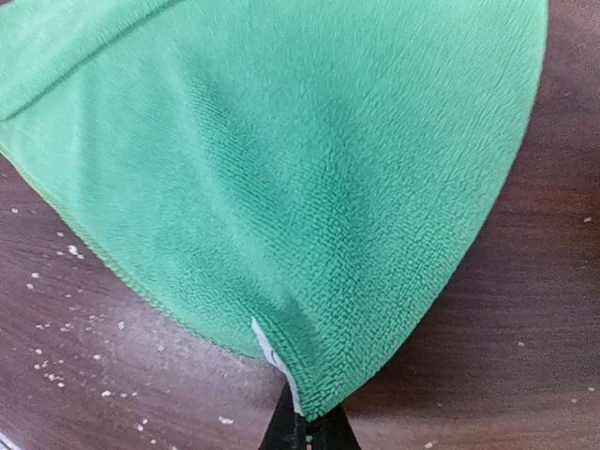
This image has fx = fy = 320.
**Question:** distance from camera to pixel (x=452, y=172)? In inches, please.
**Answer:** 3.9

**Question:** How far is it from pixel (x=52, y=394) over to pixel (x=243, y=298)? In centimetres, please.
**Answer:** 15.6

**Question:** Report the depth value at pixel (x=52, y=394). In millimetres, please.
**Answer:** 132

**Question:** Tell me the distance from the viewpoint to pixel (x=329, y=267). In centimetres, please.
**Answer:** 10.0

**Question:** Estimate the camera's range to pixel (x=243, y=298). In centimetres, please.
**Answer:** 10.6

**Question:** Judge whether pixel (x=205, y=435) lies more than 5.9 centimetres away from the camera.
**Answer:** Yes.

